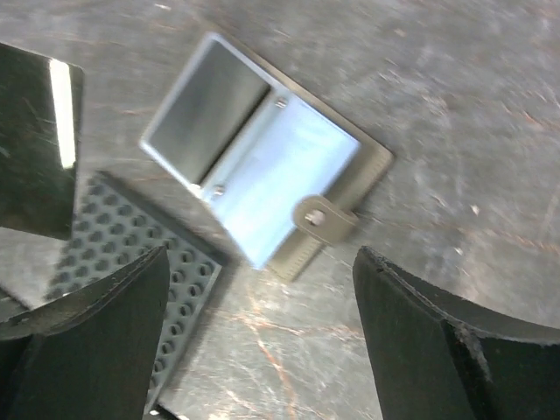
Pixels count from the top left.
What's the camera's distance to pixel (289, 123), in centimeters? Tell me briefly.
Seen from the camera, pixel (289, 123) lies at a depth of 23.5 centimeters.
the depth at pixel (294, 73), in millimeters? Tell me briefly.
In camera coordinates, pixel (294, 73) has a depth of 245 millimeters.
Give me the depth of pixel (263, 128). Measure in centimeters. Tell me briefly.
Relative to the camera, pixel (263, 128) sits at a depth of 24.5 centimeters.
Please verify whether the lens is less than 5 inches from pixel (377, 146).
No.
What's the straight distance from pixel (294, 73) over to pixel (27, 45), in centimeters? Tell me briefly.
Pixel (27, 45) lies at a distance from pixel (294, 73) of about 27.3 centimeters.
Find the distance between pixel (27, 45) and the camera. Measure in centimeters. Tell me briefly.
The distance from the camera to pixel (27, 45) is 34.3 centimeters.
